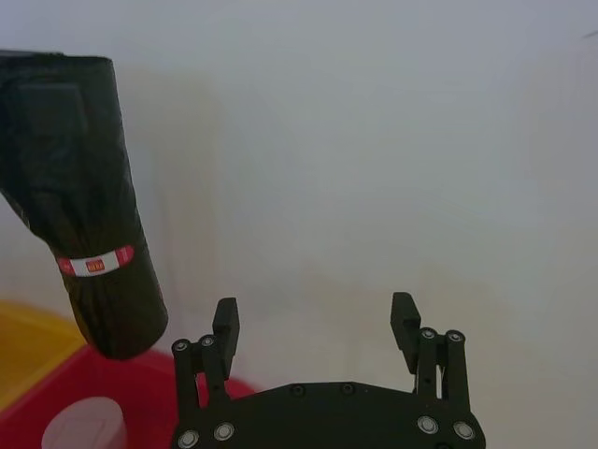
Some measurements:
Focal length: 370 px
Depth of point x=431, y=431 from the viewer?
Around 95mm.
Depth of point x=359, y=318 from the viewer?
Around 251mm.
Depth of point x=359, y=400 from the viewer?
Around 105mm.
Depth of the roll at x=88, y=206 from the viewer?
Around 164mm.
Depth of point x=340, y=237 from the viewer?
Around 235mm.
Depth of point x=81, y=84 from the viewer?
Around 142mm.
